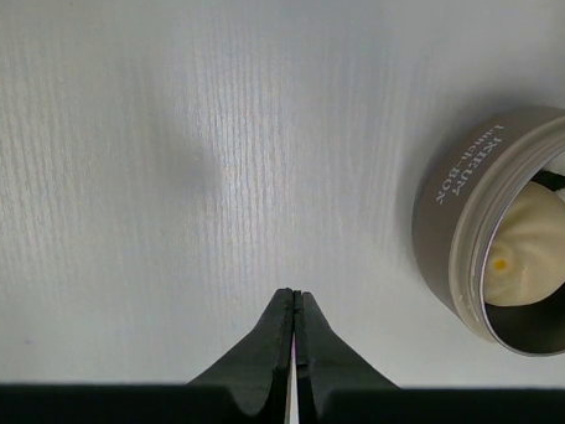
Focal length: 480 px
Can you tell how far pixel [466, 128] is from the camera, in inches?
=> Roughly 9.1 inches from the viewpoint.
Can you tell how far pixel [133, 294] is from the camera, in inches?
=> Roughly 8.4 inches from the viewpoint.
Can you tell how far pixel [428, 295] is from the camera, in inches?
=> Roughly 10.2 inches from the viewpoint.
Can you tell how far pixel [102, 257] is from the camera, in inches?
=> Roughly 8.0 inches from the viewpoint.
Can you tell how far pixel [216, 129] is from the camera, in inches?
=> Roughly 7.9 inches from the viewpoint.
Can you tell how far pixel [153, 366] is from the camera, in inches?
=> Roughly 9.0 inches from the viewpoint.
